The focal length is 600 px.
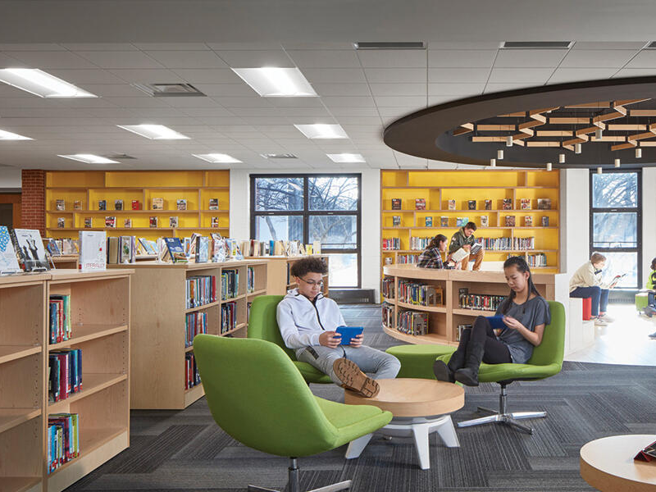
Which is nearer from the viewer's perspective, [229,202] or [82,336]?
[82,336]

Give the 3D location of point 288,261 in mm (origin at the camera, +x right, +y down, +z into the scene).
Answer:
(-551, 216, 8640)

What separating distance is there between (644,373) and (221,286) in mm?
4172

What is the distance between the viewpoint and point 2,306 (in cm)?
304

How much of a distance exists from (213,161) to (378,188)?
11.4 feet

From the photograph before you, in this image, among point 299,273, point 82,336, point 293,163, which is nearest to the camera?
point 82,336

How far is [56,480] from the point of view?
3136mm

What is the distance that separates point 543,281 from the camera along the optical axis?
6.20 meters

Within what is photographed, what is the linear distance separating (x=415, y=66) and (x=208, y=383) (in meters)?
4.11

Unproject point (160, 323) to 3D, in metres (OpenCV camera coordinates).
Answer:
(-1.27, 0.59, 4.74)

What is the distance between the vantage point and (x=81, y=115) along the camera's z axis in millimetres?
8291

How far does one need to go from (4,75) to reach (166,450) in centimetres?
471

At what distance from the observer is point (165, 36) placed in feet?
15.7

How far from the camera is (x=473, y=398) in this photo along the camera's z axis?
4.81m

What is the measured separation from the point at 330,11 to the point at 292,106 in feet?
10.9

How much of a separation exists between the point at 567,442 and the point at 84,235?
10.5ft

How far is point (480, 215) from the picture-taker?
1273cm

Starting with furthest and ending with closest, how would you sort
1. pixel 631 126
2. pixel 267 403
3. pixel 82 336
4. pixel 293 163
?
pixel 293 163 → pixel 631 126 → pixel 82 336 → pixel 267 403

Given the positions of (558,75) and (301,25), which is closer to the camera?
(301,25)

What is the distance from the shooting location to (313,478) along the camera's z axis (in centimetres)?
321

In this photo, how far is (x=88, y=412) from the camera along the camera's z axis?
12.7ft

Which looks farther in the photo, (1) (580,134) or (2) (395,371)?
(1) (580,134)

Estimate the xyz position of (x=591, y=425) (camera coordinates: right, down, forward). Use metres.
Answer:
(1.83, 1.25, 4.01)
